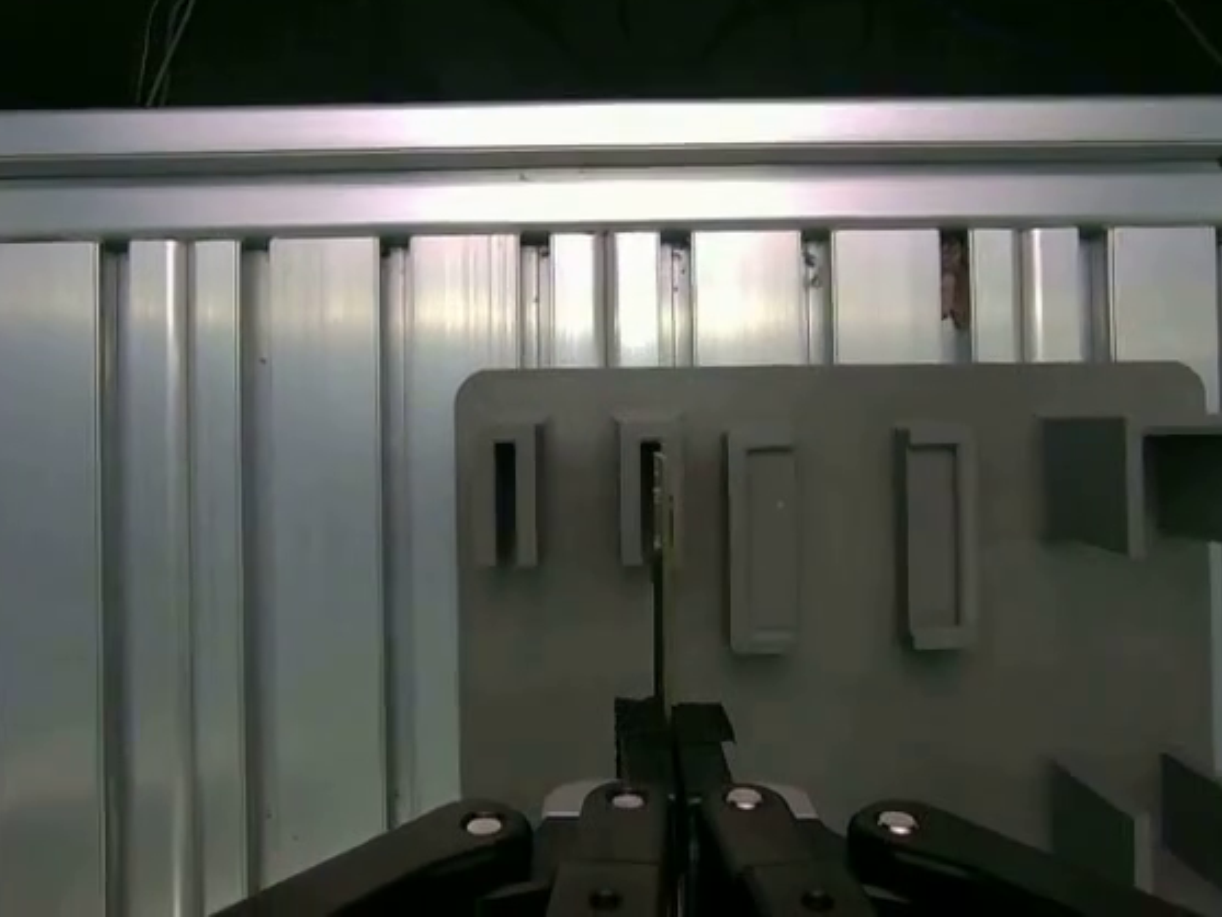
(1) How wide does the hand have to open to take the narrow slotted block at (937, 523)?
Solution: I'd put it at 2.0cm.
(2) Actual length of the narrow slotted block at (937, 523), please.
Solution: 5.8cm, roughly.
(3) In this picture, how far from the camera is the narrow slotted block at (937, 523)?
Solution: The narrow slotted block at (937, 523) sits about 22.8cm away.
